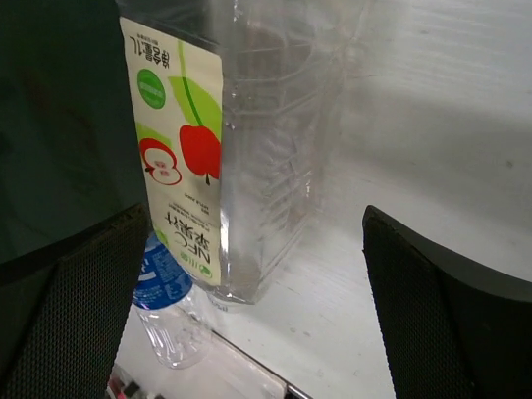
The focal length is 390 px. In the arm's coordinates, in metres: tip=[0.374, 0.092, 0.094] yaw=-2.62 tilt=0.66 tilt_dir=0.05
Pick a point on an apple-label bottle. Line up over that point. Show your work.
Apple-label bottle: pixel (214, 115)
Going straight down, the gripper lands at: (348, 129)
Error right in the picture ≈ -0.019 m
Error up in the picture ≈ 0.036 m
Picture right, in the arm's axes = (cos(yaw), sin(yaw)) = (cos(-2.62), sin(-2.62)) = (-0.867, -0.498)
Picture up, in the arm's axes = (-sin(yaw), cos(yaw)) = (0.498, -0.867)
Move = error right * picture right + error up * picture up = -0.019 * (-0.867, -0.498) + 0.036 * (0.498, -0.867) = (0.034, -0.022) m
Target = tip + move = (0.374, 0.092) + (0.034, -0.022) = (0.408, 0.070) m
Distance to move = sqrt(0.034^2 + (-0.022)^2) = 0.040 m
Lined up already (within 0.02 m)? 0.040 >= 0.02, so no
